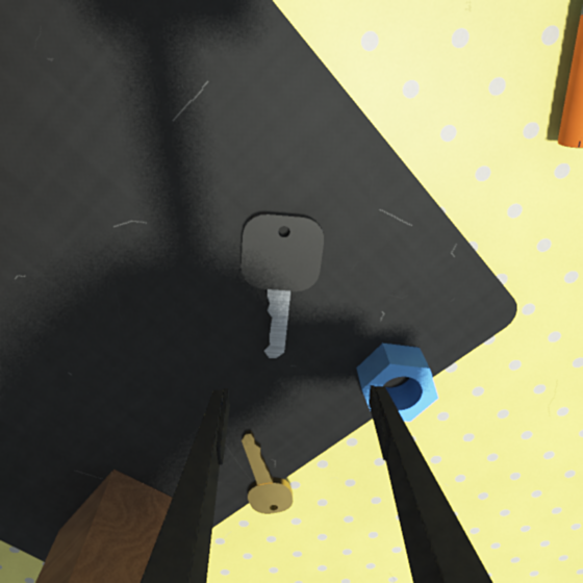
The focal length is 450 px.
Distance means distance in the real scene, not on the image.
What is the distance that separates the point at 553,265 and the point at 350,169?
0.084m

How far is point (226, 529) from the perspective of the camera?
22.8 cm

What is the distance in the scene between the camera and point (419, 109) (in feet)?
0.457

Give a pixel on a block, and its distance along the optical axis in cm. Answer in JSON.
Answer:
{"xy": [108, 534], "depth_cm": 17.9}

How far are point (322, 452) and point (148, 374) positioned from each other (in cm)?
8.3

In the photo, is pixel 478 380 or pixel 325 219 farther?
pixel 478 380

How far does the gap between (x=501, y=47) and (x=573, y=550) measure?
25.3 centimetres

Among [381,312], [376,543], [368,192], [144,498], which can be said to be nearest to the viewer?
[368,192]

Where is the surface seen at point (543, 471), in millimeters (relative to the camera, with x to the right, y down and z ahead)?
(119, 85, 214)

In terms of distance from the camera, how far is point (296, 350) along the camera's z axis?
0.176m

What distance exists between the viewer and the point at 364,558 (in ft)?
0.791

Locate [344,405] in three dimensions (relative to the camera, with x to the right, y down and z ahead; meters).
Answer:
(0.022, 0.047, 0.189)

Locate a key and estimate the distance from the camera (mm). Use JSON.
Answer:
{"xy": [265, 485], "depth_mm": 205}

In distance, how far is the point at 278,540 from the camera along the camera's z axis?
0.763 feet

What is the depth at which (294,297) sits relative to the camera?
0.541 feet

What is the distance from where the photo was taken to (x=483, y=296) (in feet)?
0.547

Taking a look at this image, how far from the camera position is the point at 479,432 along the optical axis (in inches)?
7.94

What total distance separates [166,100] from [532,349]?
0.162 m

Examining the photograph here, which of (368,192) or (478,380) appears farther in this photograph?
(478,380)

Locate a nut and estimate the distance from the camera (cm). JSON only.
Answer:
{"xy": [400, 364], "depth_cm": 16.3}
